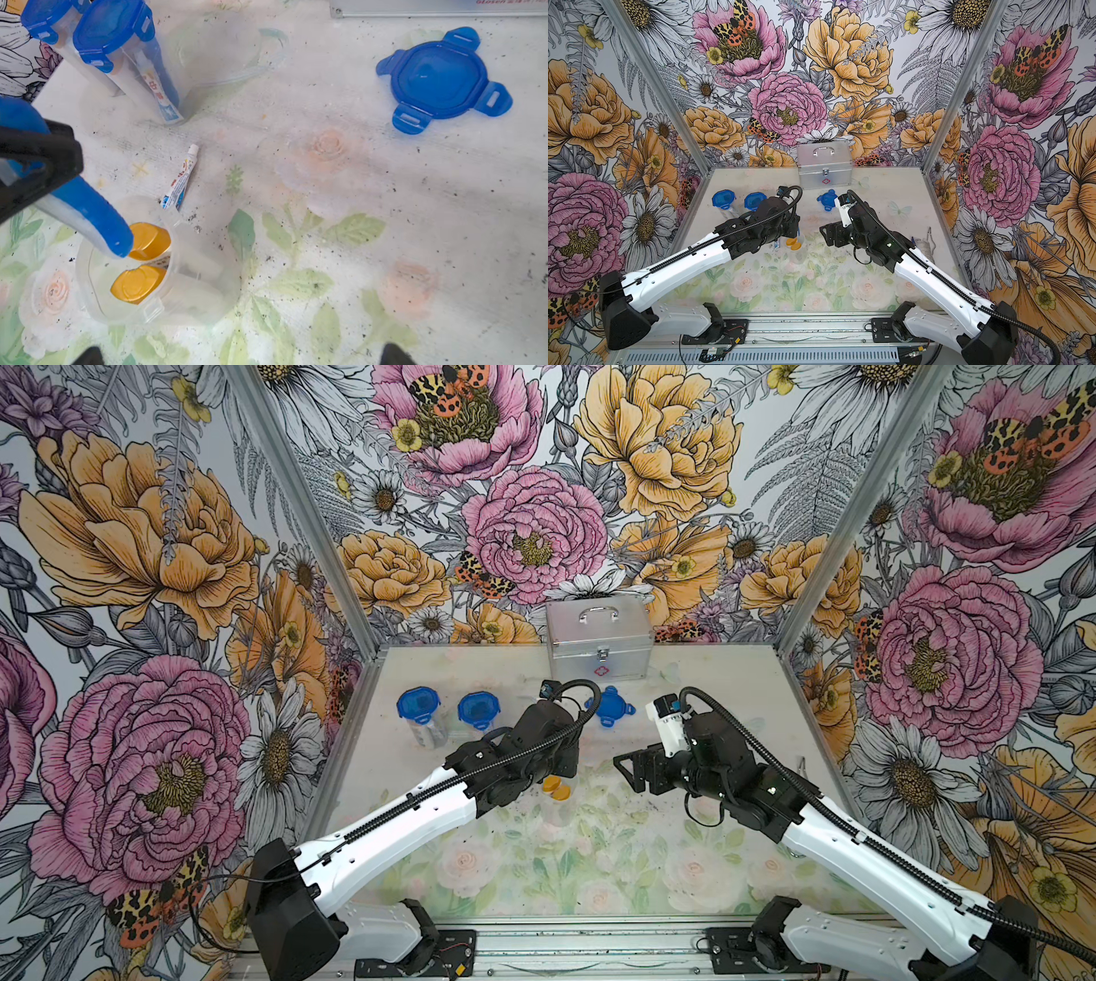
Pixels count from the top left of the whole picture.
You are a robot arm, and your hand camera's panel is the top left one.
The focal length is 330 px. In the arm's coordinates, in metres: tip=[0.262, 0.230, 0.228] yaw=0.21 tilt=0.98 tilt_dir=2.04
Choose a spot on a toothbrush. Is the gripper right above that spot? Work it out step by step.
Toothbrush: at (88, 204)
Going straight down, the gripper lands at: (334, 354)
Gap right in the image: about -0.093 m
Gap up in the image: about 0.064 m
Image right, in the arm's axes = (cos(yaw), sin(yaw)) = (cos(0.21), sin(0.21)) = (0.978, 0.208)
Image up, in the arm's axes = (-sin(yaw), cos(yaw)) = (-0.208, 0.978)
Move = gap right * image right + gap up * image up = -0.093 * (0.978, 0.208) + 0.064 * (-0.208, 0.978) = (-0.104, 0.043) m
Goal = tip + move = (0.262, 0.230) + (-0.104, 0.043) = (0.158, 0.273) m
Distance to move = sqrt((-0.104)^2 + 0.043^2) = 0.113 m
Lined up (within 0.02 m)? 0.113 >= 0.02, so no
